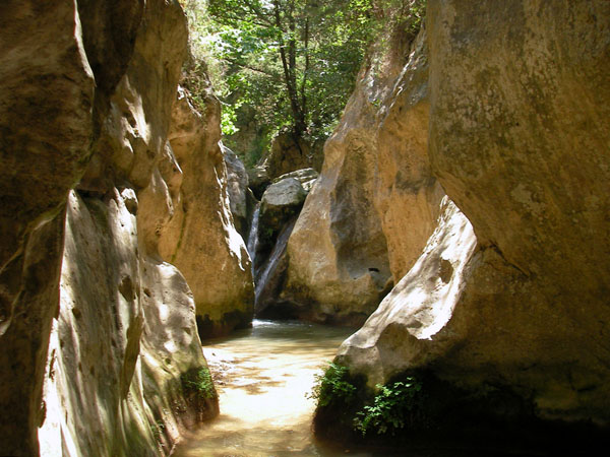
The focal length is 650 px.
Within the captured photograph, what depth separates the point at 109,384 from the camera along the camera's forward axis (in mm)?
3516

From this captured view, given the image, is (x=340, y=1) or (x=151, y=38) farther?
(x=340, y=1)

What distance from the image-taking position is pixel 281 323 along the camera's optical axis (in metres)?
14.4

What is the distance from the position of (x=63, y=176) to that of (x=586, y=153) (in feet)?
9.33

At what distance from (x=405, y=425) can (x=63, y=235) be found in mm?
3397

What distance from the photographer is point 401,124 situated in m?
8.25

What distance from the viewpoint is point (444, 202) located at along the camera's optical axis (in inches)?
260

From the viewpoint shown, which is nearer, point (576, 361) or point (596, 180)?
point (596, 180)

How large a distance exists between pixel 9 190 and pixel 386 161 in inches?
300

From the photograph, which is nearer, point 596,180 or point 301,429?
point 596,180

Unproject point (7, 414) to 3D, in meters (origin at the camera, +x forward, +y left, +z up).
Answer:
(2.01, 0.92, -0.58)

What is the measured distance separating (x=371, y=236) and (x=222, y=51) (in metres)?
5.04

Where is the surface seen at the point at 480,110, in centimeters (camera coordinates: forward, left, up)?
(403, -109, 74)

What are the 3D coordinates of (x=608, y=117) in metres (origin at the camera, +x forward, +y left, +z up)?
(3.36, -1.57, 0.58)

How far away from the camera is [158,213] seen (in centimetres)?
644

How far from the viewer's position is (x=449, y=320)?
487 centimetres

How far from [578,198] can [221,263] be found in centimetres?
874

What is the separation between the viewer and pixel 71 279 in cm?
321

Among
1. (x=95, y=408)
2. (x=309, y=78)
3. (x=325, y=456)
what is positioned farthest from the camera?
(x=309, y=78)

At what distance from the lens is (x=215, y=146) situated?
38.9 ft

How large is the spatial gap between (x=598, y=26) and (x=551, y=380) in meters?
2.54

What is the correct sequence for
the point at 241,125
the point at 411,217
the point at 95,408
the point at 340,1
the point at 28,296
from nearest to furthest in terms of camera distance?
the point at 28,296 → the point at 95,408 → the point at 411,217 → the point at 340,1 → the point at 241,125

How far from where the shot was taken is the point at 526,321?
15.1 ft
